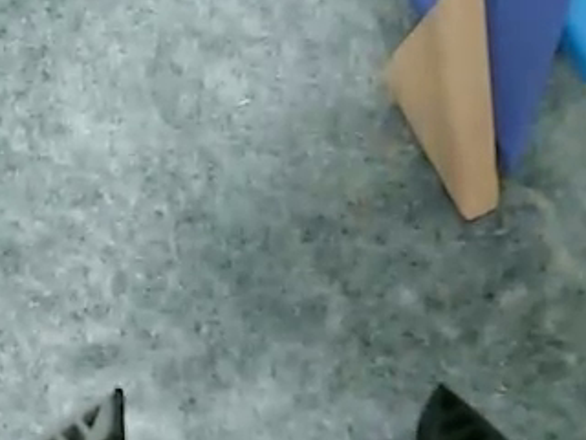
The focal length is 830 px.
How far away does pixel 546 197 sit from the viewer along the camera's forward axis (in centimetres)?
16.5

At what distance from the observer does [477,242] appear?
16.3 centimetres

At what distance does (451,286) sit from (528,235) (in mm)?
17

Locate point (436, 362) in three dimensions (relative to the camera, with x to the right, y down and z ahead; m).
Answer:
(0.027, 0.027, 0.162)

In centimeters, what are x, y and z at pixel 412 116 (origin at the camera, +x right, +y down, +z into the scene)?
(2.2, -1.9, 15.8)

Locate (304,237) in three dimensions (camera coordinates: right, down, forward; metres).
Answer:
(0.002, 0.003, 0.159)

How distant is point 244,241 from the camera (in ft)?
0.518

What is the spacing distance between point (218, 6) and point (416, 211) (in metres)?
0.054

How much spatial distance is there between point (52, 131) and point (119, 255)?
27 millimetres

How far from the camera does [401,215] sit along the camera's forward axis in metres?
0.161

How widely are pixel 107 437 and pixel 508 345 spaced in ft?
0.280

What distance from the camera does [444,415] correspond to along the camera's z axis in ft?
0.379

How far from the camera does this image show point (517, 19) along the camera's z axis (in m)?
0.150

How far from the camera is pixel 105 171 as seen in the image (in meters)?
0.155

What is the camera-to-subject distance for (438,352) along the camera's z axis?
0.162m

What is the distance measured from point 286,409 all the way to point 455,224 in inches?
1.87

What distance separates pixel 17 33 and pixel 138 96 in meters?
0.025

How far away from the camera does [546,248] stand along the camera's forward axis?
16.4 cm
